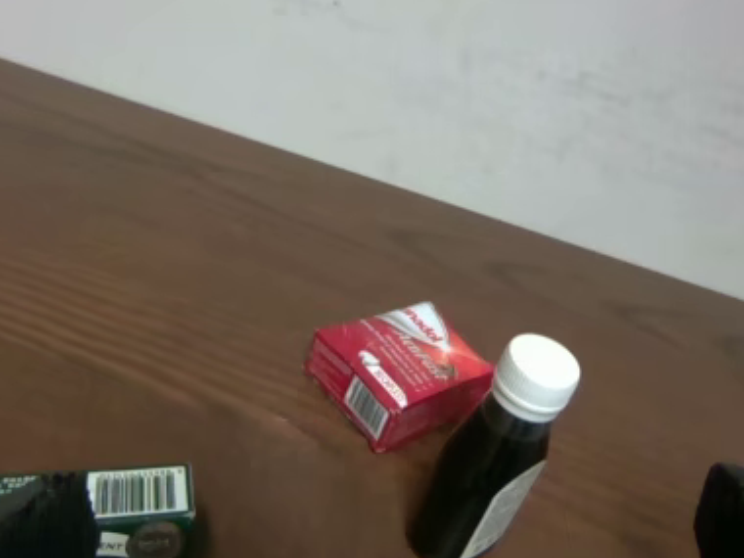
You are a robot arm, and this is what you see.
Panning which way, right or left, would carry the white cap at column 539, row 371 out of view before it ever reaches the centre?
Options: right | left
left
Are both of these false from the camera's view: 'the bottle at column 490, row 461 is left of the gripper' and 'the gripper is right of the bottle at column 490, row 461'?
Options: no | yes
yes
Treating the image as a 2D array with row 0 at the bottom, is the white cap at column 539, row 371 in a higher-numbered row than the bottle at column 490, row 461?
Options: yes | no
yes
